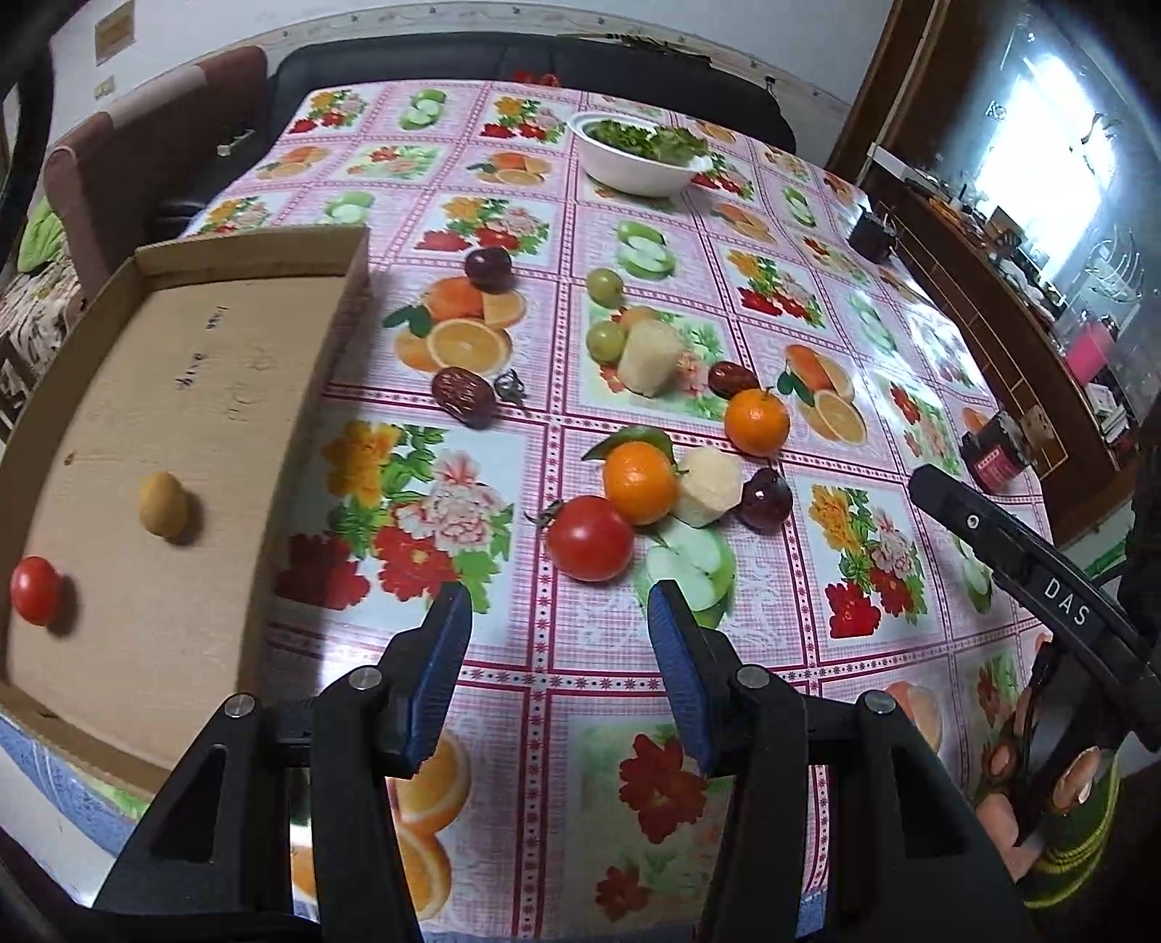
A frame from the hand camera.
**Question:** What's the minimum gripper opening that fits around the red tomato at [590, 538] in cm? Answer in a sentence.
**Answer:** The span of the red tomato at [590, 538] from edge to edge is 3.0 centimeters.

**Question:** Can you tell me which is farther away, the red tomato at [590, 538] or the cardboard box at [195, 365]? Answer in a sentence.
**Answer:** Of the red tomato at [590, 538] and the cardboard box at [195, 365], the one sitting further away is the cardboard box.

